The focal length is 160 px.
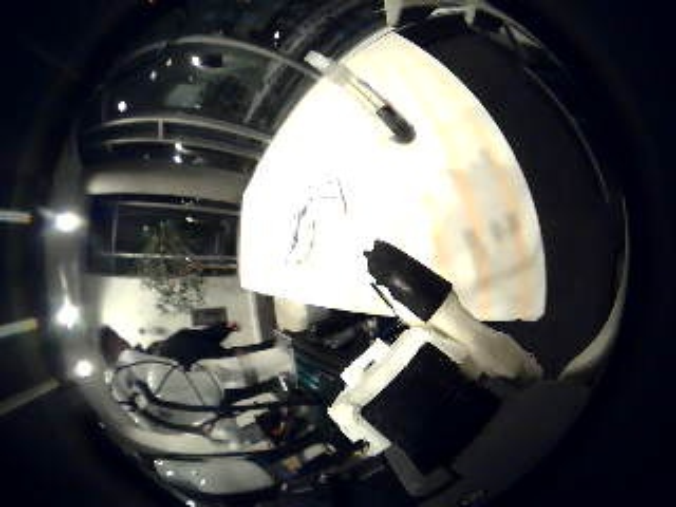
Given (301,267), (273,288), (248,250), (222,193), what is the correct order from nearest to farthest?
(301,267), (273,288), (248,250), (222,193)

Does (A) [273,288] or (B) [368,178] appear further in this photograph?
(A) [273,288]

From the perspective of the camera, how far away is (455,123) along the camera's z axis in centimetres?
19.7

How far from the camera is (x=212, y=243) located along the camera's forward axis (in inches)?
126.89

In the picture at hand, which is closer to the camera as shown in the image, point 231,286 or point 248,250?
point 248,250

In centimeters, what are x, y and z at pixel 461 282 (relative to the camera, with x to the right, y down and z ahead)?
(19.1, 5.0, 20.2)

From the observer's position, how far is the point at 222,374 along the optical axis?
31.0 cm

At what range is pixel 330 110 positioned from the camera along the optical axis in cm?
49.3

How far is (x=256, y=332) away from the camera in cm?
298.5

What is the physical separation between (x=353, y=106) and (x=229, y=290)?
3588 millimetres

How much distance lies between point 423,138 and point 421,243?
212mm

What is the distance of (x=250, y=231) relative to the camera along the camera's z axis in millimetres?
1170

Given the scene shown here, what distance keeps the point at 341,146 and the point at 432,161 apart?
28.9 cm

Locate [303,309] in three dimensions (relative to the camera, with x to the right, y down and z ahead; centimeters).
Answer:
(-23.7, 43.1, 109.3)

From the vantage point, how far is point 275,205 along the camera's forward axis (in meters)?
0.781

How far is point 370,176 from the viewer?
345 mm

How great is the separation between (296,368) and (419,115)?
0.756 meters

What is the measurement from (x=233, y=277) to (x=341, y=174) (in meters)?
3.488

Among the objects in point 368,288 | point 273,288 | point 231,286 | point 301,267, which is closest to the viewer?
point 368,288

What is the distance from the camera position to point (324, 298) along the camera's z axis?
440mm

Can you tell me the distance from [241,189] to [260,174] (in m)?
1.739

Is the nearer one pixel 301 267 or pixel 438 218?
pixel 438 218

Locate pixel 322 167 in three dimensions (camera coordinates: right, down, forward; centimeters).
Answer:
(-4.7, -27.2, 49.6)
